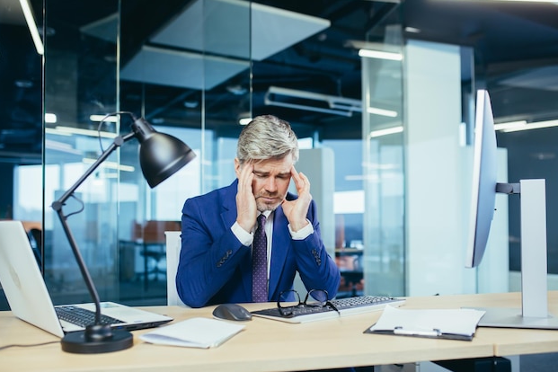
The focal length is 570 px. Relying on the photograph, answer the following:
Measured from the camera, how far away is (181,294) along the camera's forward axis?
6.73 feet

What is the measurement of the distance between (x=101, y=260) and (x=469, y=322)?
3412 mm

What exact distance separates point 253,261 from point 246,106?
3145 mm

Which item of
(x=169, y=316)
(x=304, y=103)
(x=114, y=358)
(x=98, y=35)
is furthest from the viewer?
(x=304, y=103)

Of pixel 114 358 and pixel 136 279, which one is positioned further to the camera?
pixel 136 279

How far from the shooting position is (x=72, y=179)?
420 cm

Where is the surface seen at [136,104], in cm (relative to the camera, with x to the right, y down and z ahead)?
(-195, -111, 775)

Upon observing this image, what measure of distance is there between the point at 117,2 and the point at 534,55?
4.43 meters

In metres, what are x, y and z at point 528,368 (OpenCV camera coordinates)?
(0.76, 0.55, 1.73)

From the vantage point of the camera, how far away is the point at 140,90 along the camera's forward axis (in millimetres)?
7744

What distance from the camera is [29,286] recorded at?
1.43 metres

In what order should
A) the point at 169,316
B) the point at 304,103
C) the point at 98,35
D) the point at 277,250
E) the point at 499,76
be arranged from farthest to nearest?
the point at 304,103 > the point at 499,76 > the point at 98,35 > the point at 277,250 > the point at 169,316

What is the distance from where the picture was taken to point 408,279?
17.4 ft

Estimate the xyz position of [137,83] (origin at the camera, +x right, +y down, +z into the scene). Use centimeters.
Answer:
(-192, -139, 771)

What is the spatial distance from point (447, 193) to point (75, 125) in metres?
3.34

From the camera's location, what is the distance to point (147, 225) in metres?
6.95

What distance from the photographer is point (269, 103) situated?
32.5 feet

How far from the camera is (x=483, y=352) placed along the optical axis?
1.38 m

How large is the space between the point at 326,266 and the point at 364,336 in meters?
0.74

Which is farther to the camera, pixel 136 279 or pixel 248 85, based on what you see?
pixel 136 279

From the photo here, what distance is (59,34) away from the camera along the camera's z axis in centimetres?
422

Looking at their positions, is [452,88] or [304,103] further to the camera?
[304,103]

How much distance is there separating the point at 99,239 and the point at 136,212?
102 inches
